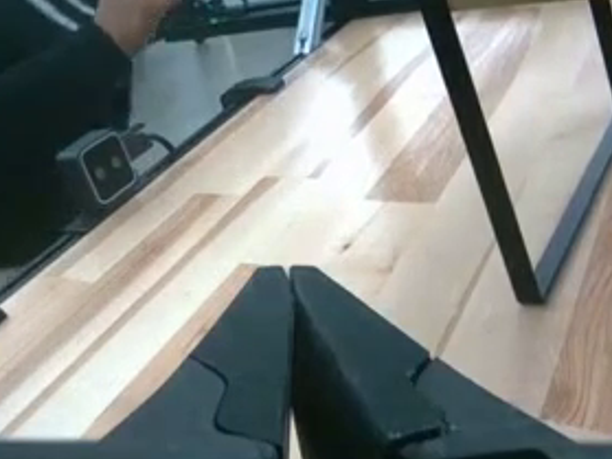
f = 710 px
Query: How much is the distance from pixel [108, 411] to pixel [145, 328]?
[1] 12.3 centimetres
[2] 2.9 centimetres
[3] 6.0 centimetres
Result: [3]
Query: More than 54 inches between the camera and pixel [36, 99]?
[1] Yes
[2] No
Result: [2]
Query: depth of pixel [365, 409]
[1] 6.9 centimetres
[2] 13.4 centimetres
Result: [1]
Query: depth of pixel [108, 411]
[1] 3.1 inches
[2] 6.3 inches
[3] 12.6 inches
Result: [3]
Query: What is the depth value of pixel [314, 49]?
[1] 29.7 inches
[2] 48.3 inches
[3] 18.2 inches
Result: [1]
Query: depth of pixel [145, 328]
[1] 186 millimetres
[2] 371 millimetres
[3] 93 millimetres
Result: [2]
